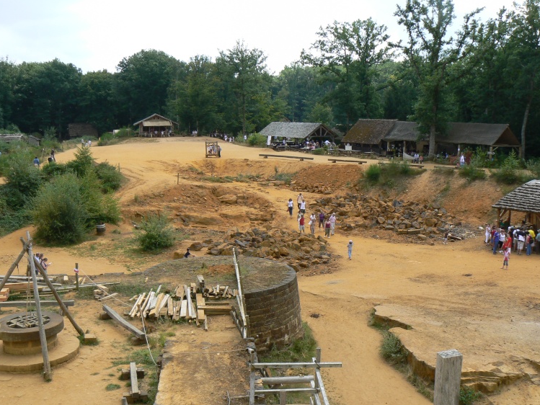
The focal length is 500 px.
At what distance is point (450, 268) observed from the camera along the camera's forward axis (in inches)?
877

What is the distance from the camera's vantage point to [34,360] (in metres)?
11.0

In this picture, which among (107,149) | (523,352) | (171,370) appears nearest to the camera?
(171,370)

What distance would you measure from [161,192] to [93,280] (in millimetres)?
15843

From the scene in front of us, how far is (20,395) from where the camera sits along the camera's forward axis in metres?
10.00

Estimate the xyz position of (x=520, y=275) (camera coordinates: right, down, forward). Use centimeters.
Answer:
(1012, 296, 2046)

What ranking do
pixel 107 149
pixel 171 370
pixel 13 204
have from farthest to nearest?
1. pixel 107 149
2. pixel 13 204
3. pixel 171 370

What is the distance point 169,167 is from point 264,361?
28.7m

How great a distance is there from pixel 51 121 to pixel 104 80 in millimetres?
9278

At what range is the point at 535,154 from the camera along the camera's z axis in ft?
132

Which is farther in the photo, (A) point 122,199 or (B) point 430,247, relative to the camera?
(A) point 122,199

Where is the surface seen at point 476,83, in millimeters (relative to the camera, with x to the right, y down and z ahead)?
(17060, -9813, 41829)

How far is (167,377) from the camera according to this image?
10021 mm

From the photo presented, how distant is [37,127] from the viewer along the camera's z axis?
228 feet

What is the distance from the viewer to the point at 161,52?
7404 centimetres

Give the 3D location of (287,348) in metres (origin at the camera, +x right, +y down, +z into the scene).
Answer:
(0.50, 4.24, 14.69)

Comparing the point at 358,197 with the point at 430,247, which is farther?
the point at 358,197

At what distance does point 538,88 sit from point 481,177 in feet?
33.2

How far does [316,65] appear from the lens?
2053 inches

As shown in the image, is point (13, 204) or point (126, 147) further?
point (126, 147)

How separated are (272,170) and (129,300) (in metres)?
27.7

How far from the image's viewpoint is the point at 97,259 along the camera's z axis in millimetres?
22180

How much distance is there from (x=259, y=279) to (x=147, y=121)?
4670 centimetres
